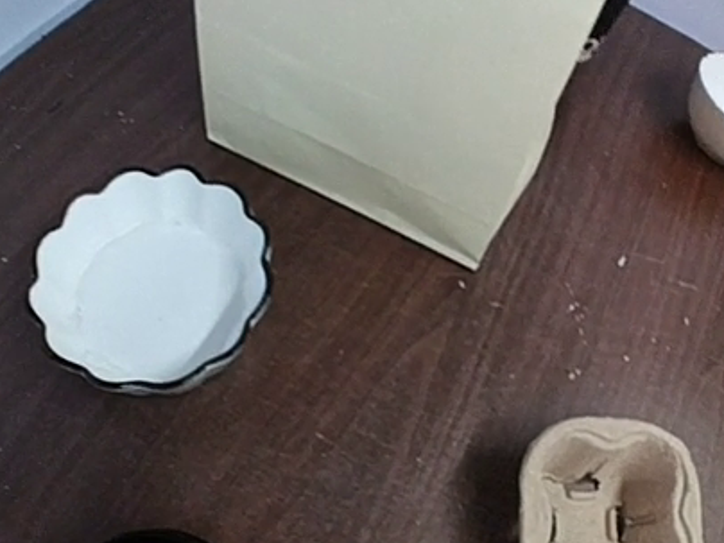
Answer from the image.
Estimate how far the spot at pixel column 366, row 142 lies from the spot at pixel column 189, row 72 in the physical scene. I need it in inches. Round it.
8 inches
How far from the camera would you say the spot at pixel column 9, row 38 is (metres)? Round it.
0.47 metres
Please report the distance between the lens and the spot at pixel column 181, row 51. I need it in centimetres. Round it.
47 centimetres
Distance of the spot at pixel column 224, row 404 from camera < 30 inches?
yes
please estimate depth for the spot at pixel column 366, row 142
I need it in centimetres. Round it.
34 centimetres
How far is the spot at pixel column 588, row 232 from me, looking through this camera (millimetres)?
414 millimetres
